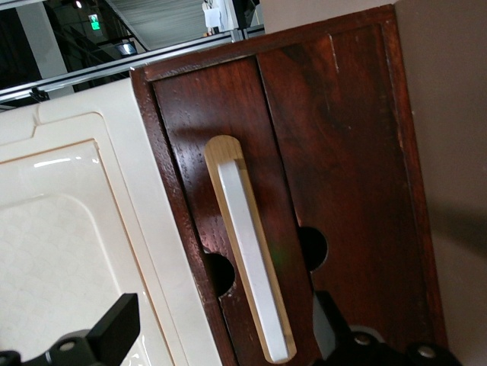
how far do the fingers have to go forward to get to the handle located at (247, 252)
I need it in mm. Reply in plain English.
Still 48 millimeters.
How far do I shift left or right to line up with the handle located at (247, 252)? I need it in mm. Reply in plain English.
That's 14 millimeters right.
